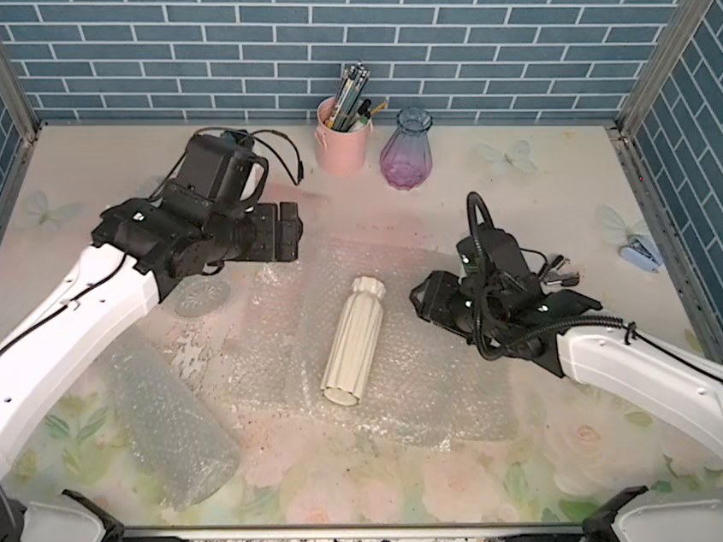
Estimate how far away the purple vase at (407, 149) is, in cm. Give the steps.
Opposite edges: (407, 107), (407, 191)
Actual size ≈ 15.1 cm
Apparent size = 191 - 107 = 84 px
Focal length ≈ 630 px
Depth = focal length · actual size / apparent size = 630 · 15.1 / 84 = 113.2 cm
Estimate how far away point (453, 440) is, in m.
0.842
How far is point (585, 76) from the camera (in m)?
1.193
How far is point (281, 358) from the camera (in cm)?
92.8
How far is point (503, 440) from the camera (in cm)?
84.8
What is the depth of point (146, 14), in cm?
108.1
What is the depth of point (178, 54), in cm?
115.5
